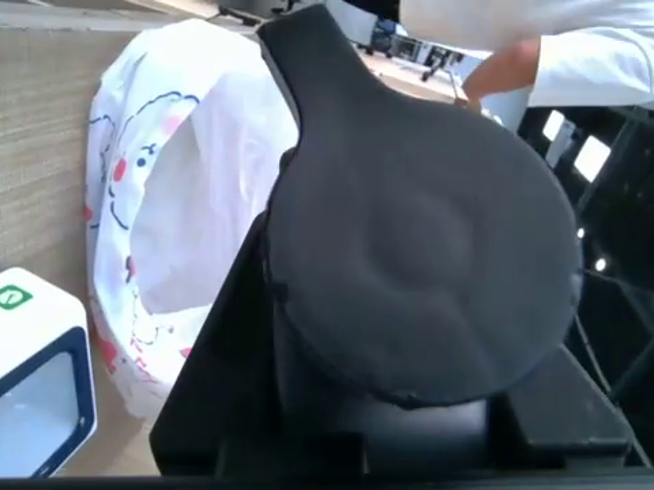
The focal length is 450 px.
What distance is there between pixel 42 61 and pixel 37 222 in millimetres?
99

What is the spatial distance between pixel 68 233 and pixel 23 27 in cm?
13.8

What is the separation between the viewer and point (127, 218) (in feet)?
0.908

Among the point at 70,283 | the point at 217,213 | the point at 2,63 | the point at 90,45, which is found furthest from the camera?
the point at 217,213

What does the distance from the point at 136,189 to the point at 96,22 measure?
0.354 feet

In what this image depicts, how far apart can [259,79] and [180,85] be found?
92 mm

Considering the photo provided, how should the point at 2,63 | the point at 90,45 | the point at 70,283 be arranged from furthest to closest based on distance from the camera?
the point at 70,283 > the point at 90,45 > the point at 2,63

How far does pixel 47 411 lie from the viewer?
24.9 cm

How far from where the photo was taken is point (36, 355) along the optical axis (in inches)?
9.07

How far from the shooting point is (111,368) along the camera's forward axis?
0.389 meters

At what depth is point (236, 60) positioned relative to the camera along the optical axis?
11.35 inches

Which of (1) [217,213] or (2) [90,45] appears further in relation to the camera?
(1) [217,213]

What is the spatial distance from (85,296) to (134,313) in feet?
0.146

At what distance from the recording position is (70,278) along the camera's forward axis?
0.326 m

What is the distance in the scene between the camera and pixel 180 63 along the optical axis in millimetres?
284

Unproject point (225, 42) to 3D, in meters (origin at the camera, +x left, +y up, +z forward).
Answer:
(0.069, 0.138, 0.299)

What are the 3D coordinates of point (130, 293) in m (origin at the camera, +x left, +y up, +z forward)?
(0.148, -0.036, 0.330)

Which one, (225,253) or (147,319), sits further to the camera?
(225,253)

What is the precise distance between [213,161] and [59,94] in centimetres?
19.2

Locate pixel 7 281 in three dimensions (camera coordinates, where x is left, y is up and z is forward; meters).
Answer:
(0.186, -0.021, 0.251)

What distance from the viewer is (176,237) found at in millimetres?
472

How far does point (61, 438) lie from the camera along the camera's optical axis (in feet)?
0.877

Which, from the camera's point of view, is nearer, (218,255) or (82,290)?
(82,290)
